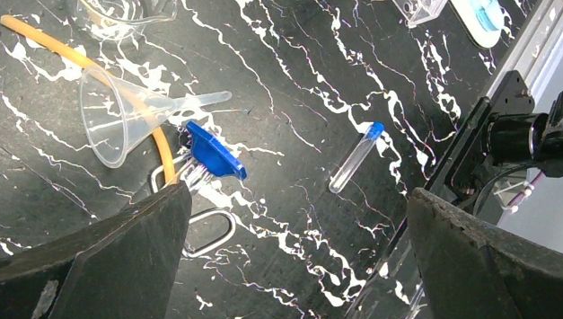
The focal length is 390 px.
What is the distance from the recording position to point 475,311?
90 mm

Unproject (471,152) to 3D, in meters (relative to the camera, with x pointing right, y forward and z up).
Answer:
(0.228, 0.452, 0.008)

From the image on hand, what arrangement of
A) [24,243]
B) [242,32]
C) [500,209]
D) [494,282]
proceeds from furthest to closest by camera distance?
[500,209] → [242,32] → [24,243] → [494,282]

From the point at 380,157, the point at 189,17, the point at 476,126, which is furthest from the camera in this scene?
the point at 476,126

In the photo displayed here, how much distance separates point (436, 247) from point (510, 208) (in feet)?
1.545

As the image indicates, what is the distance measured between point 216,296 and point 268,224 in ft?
0.230

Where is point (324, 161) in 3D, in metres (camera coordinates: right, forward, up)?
(0.041, 0.361, -0.002)

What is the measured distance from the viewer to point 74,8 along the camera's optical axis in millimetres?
261

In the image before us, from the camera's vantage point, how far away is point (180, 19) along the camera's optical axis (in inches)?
11.58

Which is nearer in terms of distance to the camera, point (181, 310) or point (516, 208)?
point (181, 310)

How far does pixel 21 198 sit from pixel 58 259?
0.209 m

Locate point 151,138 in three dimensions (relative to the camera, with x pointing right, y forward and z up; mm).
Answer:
(-94, 287, 15)

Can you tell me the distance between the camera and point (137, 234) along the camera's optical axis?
107mm

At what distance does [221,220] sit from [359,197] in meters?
0.143

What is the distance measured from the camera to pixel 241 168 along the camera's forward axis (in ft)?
0.880

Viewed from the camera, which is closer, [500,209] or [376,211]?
[376,211]

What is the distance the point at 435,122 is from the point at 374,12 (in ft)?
0.467

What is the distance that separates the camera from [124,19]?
27.5 cm

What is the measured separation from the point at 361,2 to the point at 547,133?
0.776ft

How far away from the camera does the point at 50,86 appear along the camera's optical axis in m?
0.256

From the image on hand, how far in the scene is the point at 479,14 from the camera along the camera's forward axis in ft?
1.488

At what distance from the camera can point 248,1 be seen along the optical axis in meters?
0.319

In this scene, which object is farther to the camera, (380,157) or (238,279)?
(380,157)
